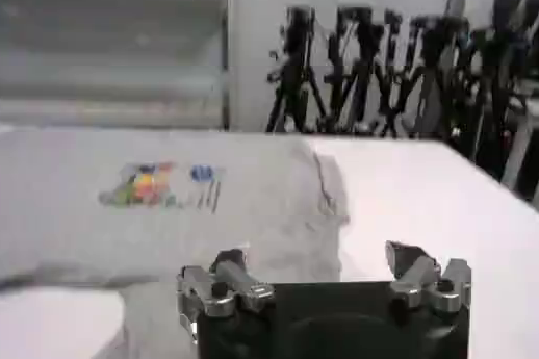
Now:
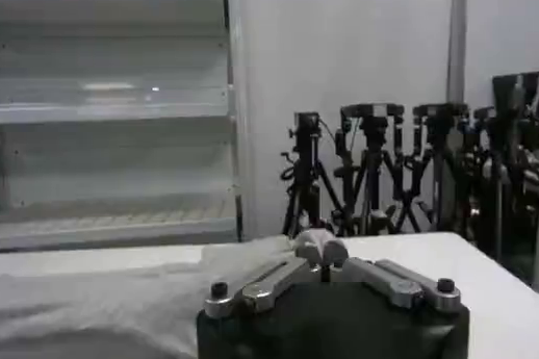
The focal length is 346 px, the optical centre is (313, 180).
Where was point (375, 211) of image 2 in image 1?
[359, 123]
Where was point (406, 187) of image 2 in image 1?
[392, 103]
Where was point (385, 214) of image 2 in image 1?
[368, 127]
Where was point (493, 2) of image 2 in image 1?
out of view
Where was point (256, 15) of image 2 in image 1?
out of view
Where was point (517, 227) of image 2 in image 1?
[491, 152]
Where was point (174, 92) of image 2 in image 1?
out of view
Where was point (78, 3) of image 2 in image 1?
out of view
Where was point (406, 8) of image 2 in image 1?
out of view
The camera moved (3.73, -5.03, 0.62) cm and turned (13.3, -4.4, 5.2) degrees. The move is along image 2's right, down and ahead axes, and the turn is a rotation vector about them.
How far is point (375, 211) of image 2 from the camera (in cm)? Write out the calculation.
Match in image 1: (359, 123)
Lens distortion: small
With the camera's turn undone = (359, 123) rotated by (-13.3, 4.4, -5.2) degrees = (384, 198)
Parallax in y = 198 - 211 = -13 px
Pixels from centre = 198 - 180 = 18 px
Depth = (focal length · move down - pixels from centre · move ahead) / parallax = (346 · (-5.03) - 18 · 0.62) / (-13) = (-1740.38 - 11.16) / (-13) = -1751.54 / (-13) = 134.7 cm
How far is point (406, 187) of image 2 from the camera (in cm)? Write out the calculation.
Match in image 1: (392, 103)
Lens distortion: small
With the camera's turn undone = (392, 103) rotated by (-13.3, 4.4, -5.2) degrees = (414, 176)
Parallax in y = 176 - 187 = -11 px
Pixels from centre = 176 - 180 = -4 px
Depth = (focal length · move down - pixels from centre · move ahead) / parallax = (346 · (-5.03) - (-4) · 0.62) / (-11) = (-1740.38 - (-2.48)) / (-11) = -1737.9 / (-11) = 158.0 cm
